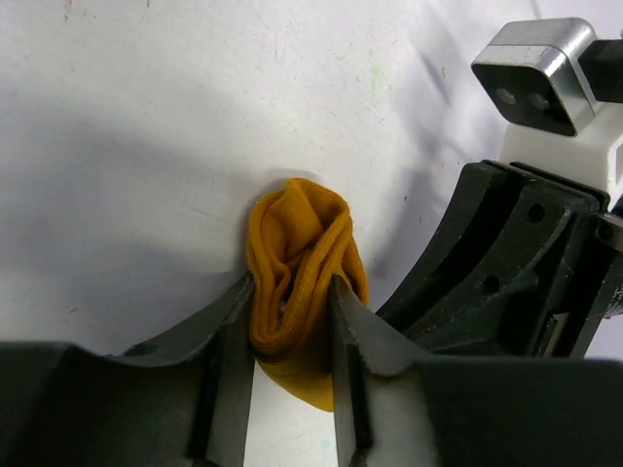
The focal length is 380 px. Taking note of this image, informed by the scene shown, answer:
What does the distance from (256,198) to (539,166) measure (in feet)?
0.422

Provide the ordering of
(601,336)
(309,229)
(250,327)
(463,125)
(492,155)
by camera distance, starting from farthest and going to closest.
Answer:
(601,336)
(492,155)
(463,125)
(309,229)
(250,327)

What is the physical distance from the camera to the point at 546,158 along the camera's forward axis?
0.549 ft

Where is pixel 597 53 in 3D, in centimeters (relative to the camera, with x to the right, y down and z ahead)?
(10.0, -6.3, 13.1)

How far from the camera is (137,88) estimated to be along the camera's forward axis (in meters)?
0.107

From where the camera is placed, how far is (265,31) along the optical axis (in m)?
0.131

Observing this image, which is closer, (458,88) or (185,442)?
(185,442)

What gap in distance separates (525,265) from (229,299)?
0.366 feet

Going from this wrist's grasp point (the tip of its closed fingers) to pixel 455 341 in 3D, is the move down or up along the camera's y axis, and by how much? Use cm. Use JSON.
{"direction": "down", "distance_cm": 3.0}

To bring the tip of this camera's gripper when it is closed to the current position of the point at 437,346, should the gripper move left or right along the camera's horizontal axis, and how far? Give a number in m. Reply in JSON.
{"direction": "right", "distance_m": 0.062}

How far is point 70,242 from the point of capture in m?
0.104

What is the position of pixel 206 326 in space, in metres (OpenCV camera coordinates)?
(-0.025, 0.021, 0.090)

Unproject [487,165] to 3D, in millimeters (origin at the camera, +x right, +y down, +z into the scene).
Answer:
(82, -32, 174)

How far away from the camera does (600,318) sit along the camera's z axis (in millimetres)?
157

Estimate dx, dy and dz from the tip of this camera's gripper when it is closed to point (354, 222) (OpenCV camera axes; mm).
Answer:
(28, -25, 44)

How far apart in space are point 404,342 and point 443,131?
186 millimetres

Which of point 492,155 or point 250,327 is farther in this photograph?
point 492,155

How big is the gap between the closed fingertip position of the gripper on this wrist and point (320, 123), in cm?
6.7

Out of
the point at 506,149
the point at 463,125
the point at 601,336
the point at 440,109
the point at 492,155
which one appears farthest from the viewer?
the point at 601,336

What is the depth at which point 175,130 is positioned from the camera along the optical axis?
11.8 cm

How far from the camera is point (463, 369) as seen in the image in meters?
0.033

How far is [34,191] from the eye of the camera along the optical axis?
96 millimetres

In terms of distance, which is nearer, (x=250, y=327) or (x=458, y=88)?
(x=250, y=327)

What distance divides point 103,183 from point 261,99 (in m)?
0.061

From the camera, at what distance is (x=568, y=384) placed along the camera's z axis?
3.2 centimetres

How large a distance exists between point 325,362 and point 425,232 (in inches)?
5.43

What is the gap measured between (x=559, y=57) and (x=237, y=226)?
130 millimetres
